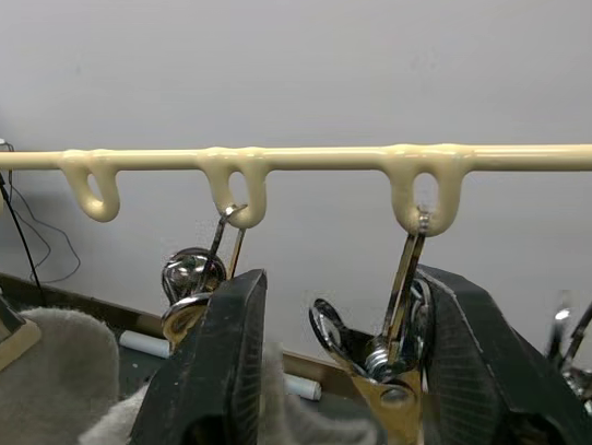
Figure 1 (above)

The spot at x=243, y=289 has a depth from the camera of 84mm.
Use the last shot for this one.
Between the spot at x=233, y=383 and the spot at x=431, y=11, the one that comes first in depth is the spot at x=233, y=383.
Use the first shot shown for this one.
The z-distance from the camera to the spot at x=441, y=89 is 655mm.
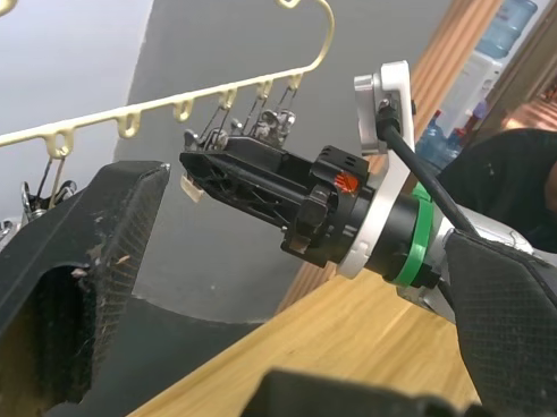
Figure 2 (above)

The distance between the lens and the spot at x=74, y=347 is 69mm.
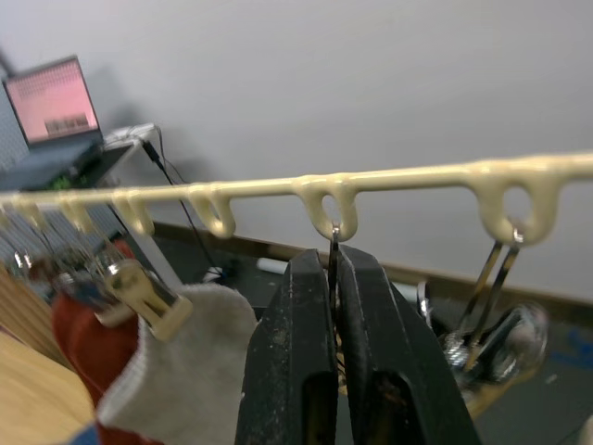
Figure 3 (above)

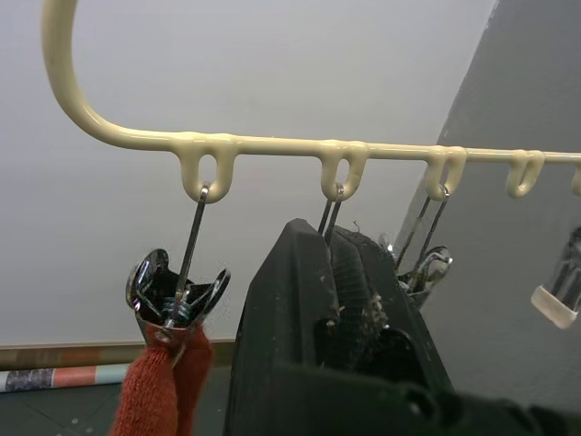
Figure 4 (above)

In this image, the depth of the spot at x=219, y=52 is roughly 639mm.
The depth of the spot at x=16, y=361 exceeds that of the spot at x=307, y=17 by 154mm.
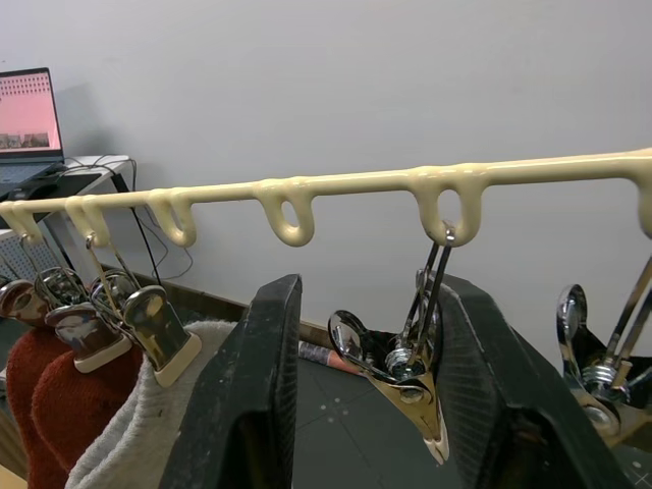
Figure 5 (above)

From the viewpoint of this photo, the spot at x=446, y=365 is 81mm away.
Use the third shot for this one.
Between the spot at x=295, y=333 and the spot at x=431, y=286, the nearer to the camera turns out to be the spot at x=295, y=333.
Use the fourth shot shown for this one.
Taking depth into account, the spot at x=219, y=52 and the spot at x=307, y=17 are 171mm apart.
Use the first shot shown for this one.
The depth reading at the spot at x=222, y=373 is 63mm.
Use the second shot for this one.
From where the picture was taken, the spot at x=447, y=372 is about 599mm away.
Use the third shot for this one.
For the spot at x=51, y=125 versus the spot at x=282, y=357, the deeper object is the spot at x=51, y=125.
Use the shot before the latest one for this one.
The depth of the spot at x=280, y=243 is 84mm.
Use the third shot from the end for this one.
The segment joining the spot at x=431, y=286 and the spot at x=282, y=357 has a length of 1075mm.
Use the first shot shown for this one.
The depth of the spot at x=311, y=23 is 671mm.
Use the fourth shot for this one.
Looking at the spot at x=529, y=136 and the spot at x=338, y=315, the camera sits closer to the spot at x=338, y=315.
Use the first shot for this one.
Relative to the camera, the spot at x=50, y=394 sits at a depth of 146mm.
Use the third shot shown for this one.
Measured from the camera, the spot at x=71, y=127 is 1056mm away.
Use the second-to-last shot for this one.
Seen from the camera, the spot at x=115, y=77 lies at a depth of 615mm.
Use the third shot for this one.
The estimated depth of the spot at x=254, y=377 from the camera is 61mm.
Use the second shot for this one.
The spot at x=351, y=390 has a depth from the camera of 59mm.
